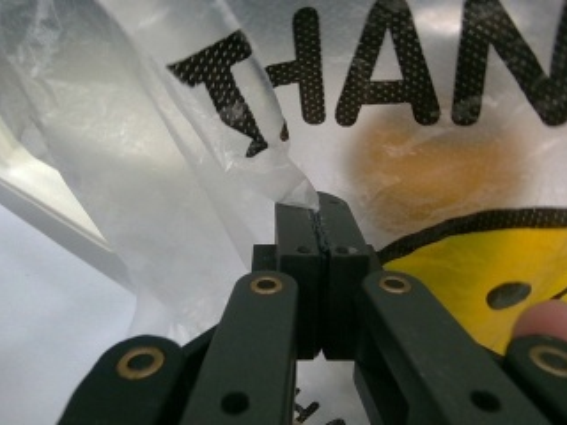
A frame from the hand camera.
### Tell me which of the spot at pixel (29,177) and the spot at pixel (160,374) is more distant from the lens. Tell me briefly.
Probably the spot at pixel (29,177).

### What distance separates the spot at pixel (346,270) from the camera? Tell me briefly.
Maybe 8.1 cm.

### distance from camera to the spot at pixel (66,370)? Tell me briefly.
Its depth is about 21.0 cm.

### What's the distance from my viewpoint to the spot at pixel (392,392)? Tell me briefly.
6.9 cm, roughly.

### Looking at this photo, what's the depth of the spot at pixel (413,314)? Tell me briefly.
The spot at pixel (413,314) sits about 6.4 cm away.

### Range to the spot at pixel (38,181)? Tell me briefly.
I'd say 36.5 cm.

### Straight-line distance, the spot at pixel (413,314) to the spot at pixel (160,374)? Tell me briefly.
Somewhere around 4.1 cm.

